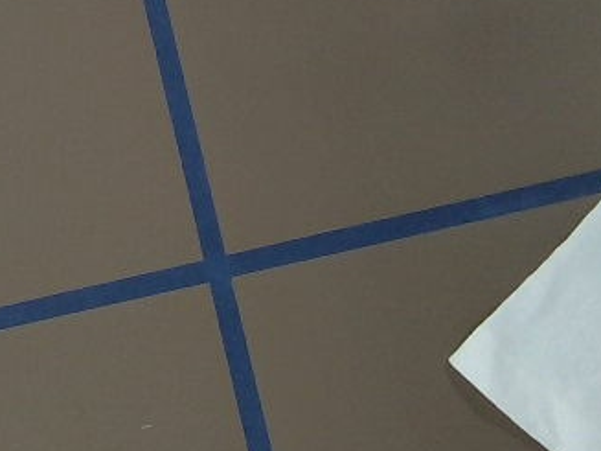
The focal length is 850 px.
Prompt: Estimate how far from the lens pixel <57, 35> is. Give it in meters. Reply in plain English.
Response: The range from the camera to pixel <57, 35> is 0.378 m.

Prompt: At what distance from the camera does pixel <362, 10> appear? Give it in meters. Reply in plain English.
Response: Looking through the camera, pixel <362, 10> is about 0.384 m away.

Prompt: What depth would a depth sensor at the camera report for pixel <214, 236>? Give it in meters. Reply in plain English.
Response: Pixel <214, 236> has a depth from the camera of 0.375 m.

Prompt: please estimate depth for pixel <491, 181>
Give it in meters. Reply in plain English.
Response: Along the camera's viewing axis, pixel <491, 181> is 0.381 m out.

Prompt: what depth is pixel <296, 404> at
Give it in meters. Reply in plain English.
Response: The camera is separated from pixel <296, 404> by 0.372 m.

